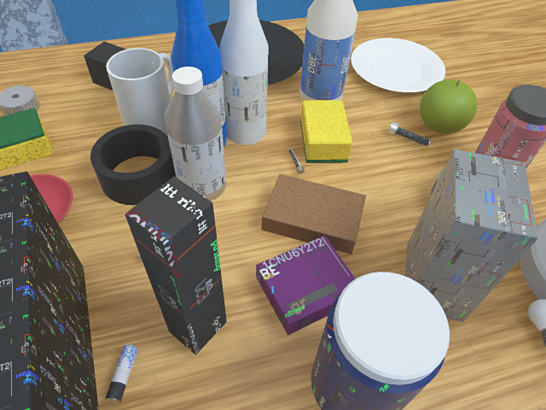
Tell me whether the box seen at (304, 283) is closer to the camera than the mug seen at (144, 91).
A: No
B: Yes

B

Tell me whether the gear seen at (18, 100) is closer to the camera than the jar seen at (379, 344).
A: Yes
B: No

B

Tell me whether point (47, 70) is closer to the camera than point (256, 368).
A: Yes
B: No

B

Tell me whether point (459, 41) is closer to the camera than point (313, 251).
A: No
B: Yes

A

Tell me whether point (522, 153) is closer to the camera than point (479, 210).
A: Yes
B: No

B

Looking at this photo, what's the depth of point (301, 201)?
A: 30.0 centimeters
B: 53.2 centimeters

B

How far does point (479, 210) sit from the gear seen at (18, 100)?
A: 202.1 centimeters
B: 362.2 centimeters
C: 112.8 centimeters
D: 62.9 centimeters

D

